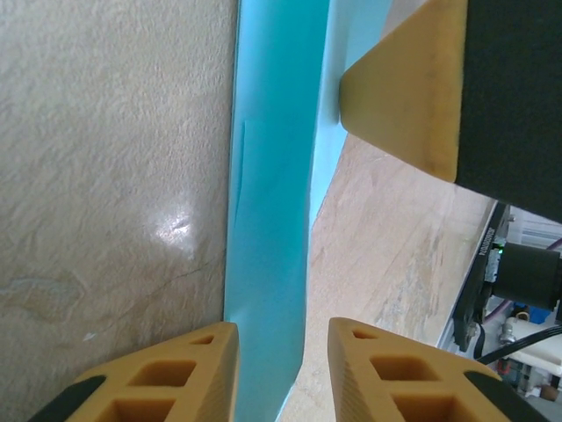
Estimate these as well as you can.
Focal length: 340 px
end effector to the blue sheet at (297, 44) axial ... 0.03 m.
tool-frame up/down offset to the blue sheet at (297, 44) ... 0.07 m up.
